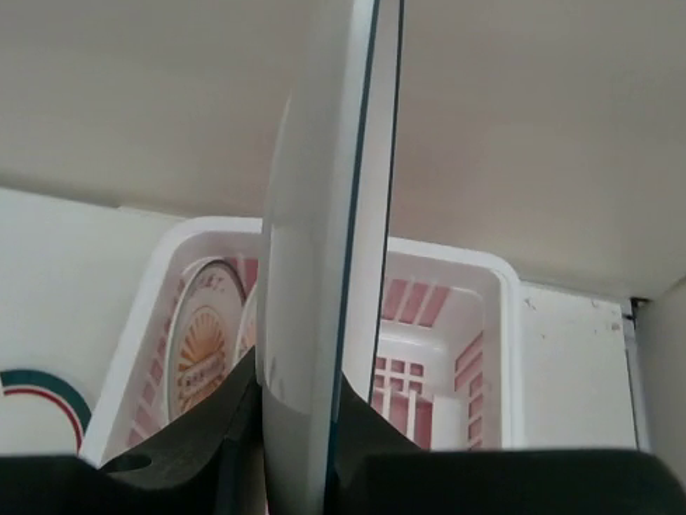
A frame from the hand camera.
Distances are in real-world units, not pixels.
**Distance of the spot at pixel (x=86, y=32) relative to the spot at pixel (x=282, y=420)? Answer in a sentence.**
The actual distance between the spot at pixel (x=282, y=420) and the spot at pixel (x=86, y=32) is close to 19.0in.

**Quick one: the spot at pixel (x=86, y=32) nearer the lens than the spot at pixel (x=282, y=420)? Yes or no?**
no

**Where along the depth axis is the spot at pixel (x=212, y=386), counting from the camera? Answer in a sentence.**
Relative to the camera, the spot at pixel (x=212, y=386) sits at a depth of 18.7in.

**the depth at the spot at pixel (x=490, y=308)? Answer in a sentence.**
The range from the camera to the spot at pixel (x=490, y=308) is 19.5in.

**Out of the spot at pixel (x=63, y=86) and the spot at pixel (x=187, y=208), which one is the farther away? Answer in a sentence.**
Of the pair the spot at pixel (x=63, y=86) and the spot at pixel (x=187, y=208), the one farther out is the spot at pixel (x=187, y=208).

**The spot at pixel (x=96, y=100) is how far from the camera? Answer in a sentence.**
The estimated depth of the spot at pixel (x=96, y=100) from the camera is 20.9in.

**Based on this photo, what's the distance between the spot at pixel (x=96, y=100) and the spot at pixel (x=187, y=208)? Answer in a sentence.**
Going straight from the spot at pixel (x=96, y=100) to the spot at pixel (x=187, y=208) covers 6.6in.

